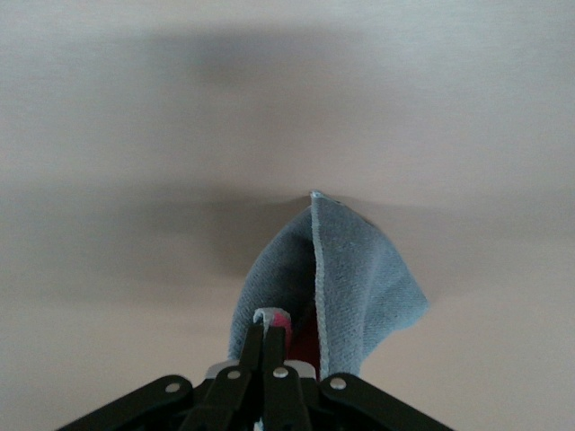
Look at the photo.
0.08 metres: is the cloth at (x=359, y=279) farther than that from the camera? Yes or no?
yes
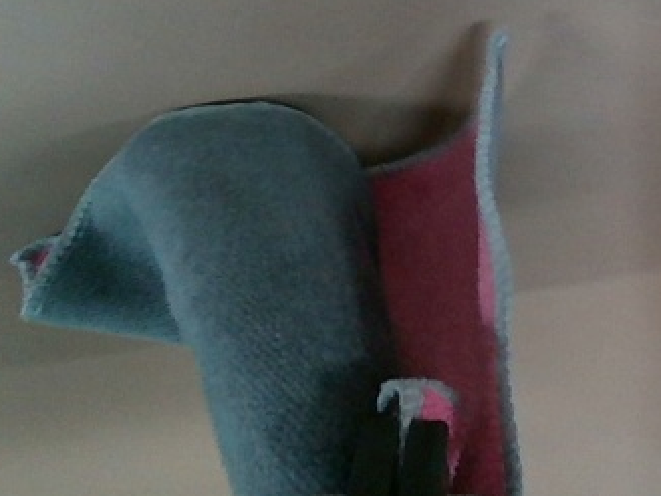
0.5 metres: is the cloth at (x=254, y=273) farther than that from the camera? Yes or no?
no
